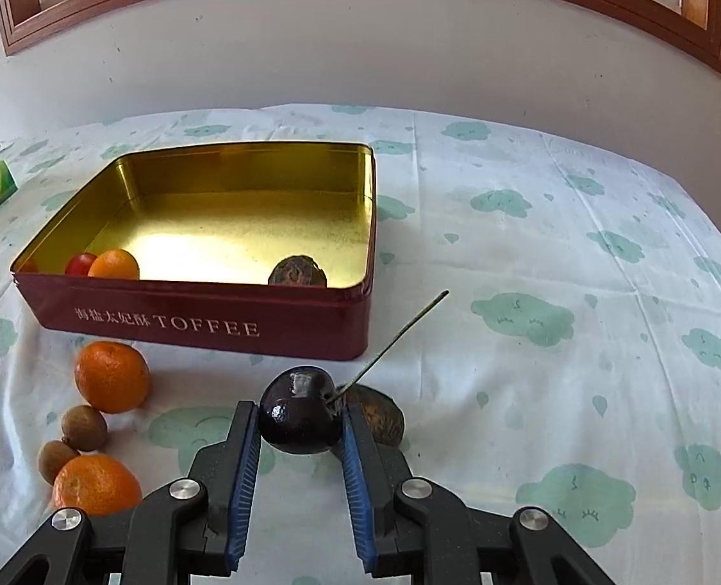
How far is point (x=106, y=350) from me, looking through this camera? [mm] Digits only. 162
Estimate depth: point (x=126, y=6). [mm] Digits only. 505
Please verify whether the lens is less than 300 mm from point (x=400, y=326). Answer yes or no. Yes
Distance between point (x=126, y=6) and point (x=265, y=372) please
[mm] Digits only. 770
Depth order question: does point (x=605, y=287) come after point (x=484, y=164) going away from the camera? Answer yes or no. No
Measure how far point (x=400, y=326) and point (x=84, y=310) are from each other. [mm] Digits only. 189
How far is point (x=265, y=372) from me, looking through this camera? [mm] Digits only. 200
